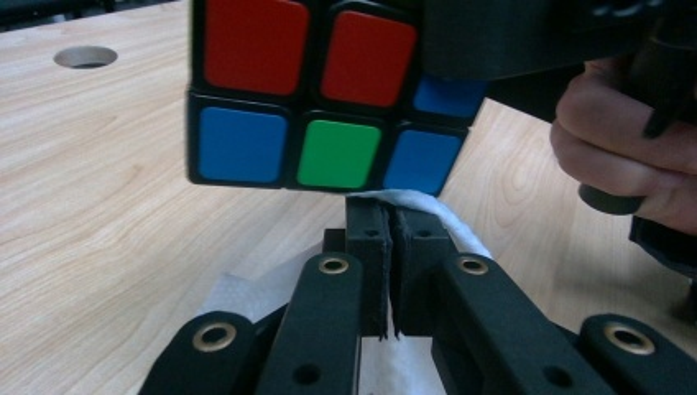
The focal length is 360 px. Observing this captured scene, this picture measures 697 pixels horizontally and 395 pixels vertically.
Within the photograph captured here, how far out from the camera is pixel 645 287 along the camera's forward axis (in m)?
0.233

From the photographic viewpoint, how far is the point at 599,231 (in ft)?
0.879

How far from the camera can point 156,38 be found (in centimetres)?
38.0

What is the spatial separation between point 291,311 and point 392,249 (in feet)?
0.130

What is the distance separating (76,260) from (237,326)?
168mm

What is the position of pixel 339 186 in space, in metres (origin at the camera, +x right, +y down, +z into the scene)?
(-0.002, -0.002, 0.067)

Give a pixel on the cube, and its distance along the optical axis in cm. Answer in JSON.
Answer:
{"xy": [321, 99], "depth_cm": 5.5}

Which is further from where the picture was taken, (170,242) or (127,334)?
(170,242)

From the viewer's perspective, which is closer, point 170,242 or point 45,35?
point 170,242

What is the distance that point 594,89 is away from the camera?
0.363 ft

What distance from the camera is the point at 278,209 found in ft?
0.760

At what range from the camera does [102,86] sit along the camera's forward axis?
0.301 meters

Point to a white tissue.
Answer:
(411,201)

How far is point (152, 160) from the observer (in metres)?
0.246

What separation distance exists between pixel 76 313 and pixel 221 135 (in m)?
0.167

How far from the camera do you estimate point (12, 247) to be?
0.184m

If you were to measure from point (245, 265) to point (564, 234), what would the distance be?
223mm

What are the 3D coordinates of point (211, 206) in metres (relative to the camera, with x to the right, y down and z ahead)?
(-0.087, 0.005, 0.225)

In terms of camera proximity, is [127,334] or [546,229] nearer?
[127,334]
